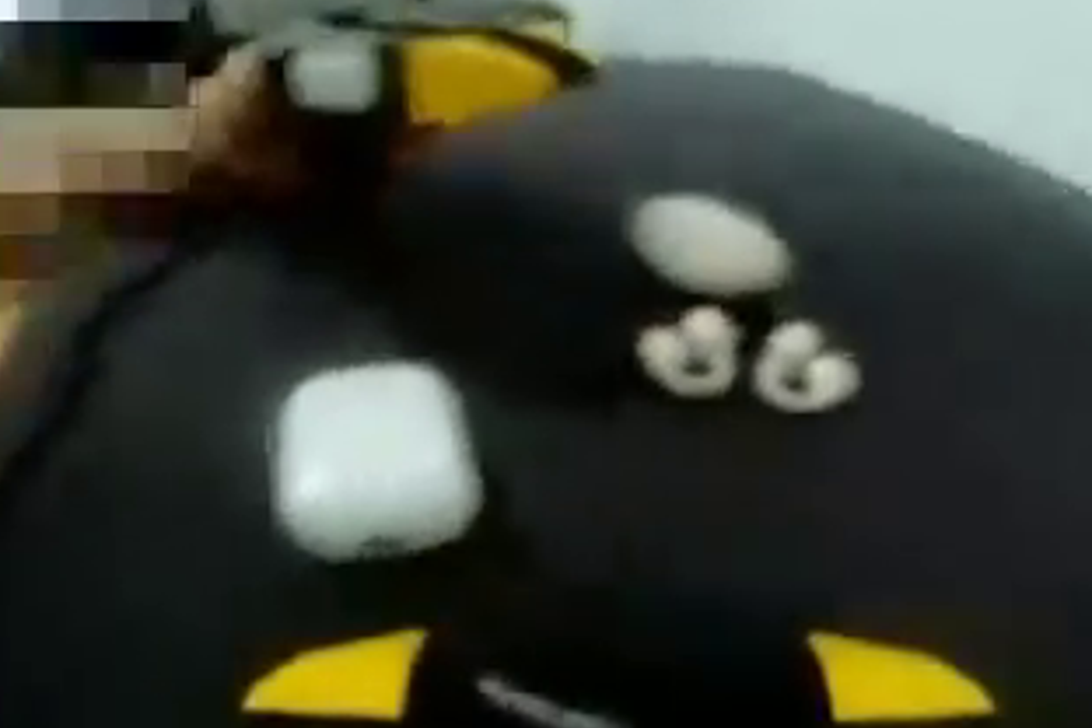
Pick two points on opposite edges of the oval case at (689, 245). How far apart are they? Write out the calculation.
Real size ≈ 5.8 cm
Edge pixels: (635, 245), (785, 245)
Apparent size = 785 − 635 = 150 px
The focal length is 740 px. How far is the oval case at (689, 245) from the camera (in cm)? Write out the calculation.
Depth = focal length × real size ÷ apparent size = 740 × 5.8 ÷ 150 = 28.6 cm
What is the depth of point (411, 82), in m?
0.232
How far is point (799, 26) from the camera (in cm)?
80.6
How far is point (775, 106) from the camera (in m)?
0.628
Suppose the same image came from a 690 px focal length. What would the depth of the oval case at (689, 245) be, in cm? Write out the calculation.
Depth = focal length × real size ÷ apparent size = 690 × 5.8 ÷ 150 = 26.7 cm
